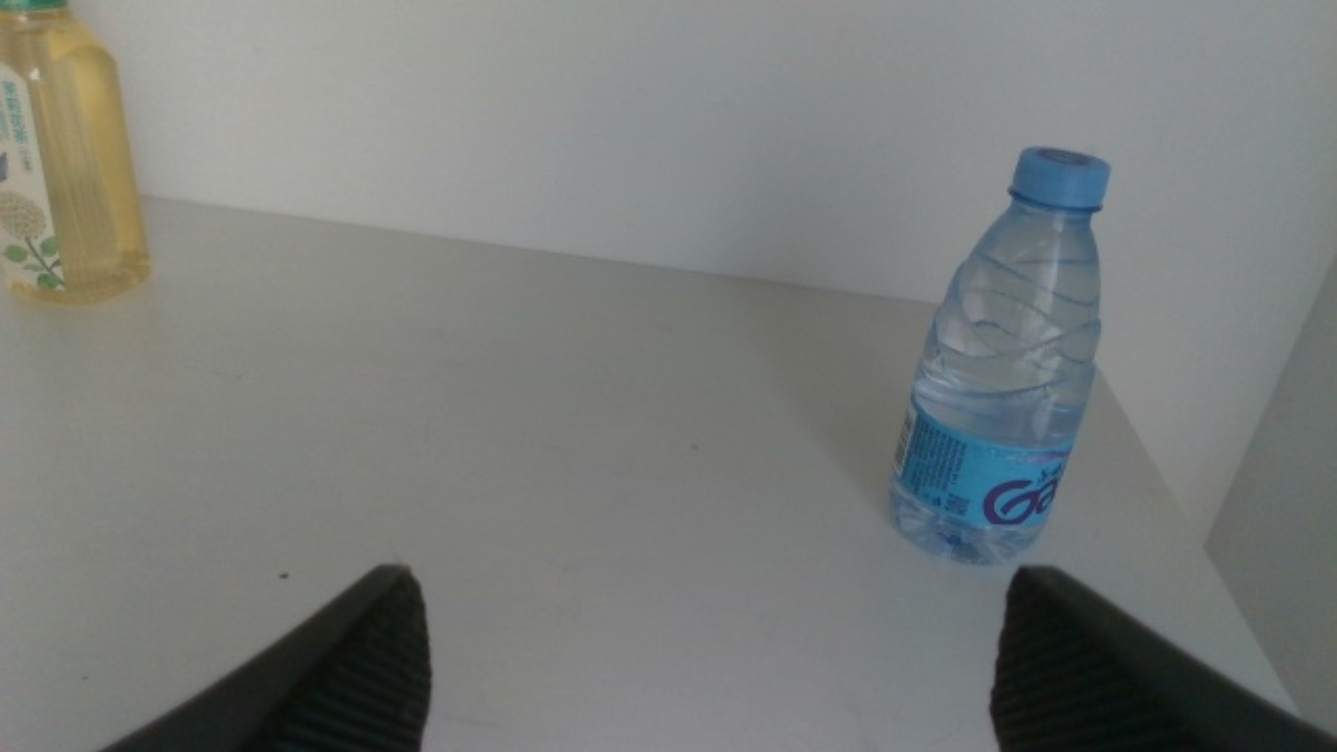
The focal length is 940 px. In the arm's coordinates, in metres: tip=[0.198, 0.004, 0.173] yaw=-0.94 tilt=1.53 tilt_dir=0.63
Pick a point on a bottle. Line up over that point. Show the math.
Bottle: at (1005, 374)
Spot straight below the gripper: below the image
Offset right in the image ≈ 0.120 m
Offset up in the image ≈ 0.226 m
Image right, in the arm's axes = (cos(yaw), sin(yaw)) = (cos(-0.94), sin(-0.94)) = (0.590, -0.808)
Image up, in the arm's axes = (-sin(yaw), cos(yaw)) = (0.808, 0.590)
Move = offset right × image right + offset up × image up = 0.120 × (0.590, -0.808) + 0.226 × (0.808, 0.590) = (0.253, 0.036) m
New position = tip + move = (0.198, 0.004) + (0.253, 0.036) = (0.451, 0.040) m
Length of the move = √(0.253² + 0.036²) = 0.256 m
Lined up already (within 0.02 m)? 0.256 ≥ 0.02, so no
